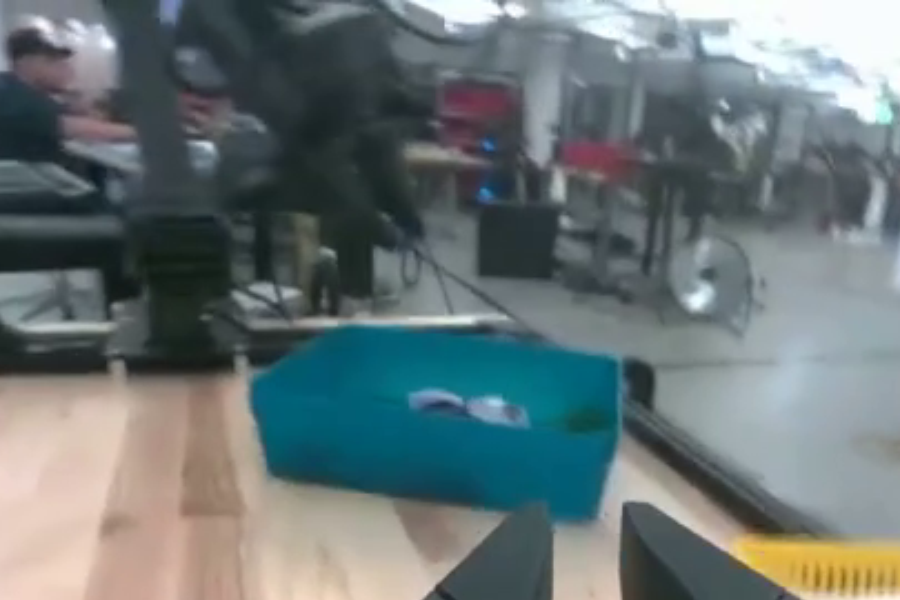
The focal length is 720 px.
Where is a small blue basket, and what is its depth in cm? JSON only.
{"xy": [345, 436], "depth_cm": 48.2}
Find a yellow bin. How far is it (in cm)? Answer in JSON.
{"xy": [850, 570], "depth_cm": 36.9}
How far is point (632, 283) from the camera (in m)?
3.862
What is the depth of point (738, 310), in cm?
368.5
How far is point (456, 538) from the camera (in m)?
0.442
